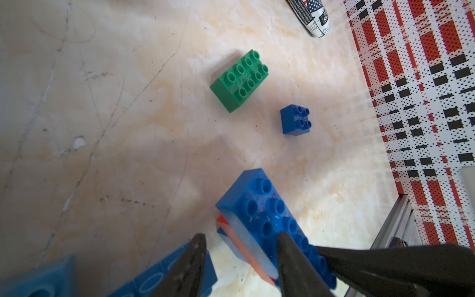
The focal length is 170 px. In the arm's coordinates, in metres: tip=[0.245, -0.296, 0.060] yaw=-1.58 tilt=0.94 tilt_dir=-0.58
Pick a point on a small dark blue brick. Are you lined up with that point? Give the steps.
Small dark blue brick: at (295, 119)
Spot straight below the gripper: (236, 240)
Offset right in the picture ≈ 0.107 m
Offset up in the picture ≈ 0.109 m
Picture right, in the arm's axes = (cos(yaw), sin(yaw)) = (cos(-1.58), sin(-1.58)) = (-0.009, -1.000)
Picture up, in the arm's axes = (-sin(yaw), cos(yaw)) = (1.000, -0.009)
Move = offset right × picture right + offset up × picture up = 0.107 × (-0.009, -1.000) + 0.109 × (1.000, -0.009) = (0.108, -0.108) m
Goal = tip + move = (0.245, -0.296) + (0.108, -0.108) = (0.353, -0.404) m
Distance to move = √(0.108² + (-0.108)²) = 0.153 m
Lined up (within 0.02 m)? 0.153 ≥ 0.02, so no
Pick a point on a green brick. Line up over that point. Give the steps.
Green brick: at (239, 80)
Spot straight below the gripper: (236, 240)
Offset right in the picture ≈ 0.021 m
Offset up in the picture ≈ 0.126 m
Picture right, in the arm's axes = (cos(yaw), sin(yaw)) = (cos(-1.58), sin(-1.58)) = (-0.009, -1.000)
Picture up, in the arm's axes = (-sin(yaw), cos(yaw)) = (1.000, -0.009)
Move = offset right × picture right + offset up × picture up = 0.021 × (-0.009, -1.000) + 0.126 × (1.000, -0.009) = (0.126, -0.022) m
Goal = tip + move = (0.245, -0.296) + (0.126, -0.022) = (0.371, -0.318) m
Distance to move = √(0.126² + (-0.022)²) = 0.128 m
Already lined up (within 0.02 m)? 0.128 ≥ 0.02, so no
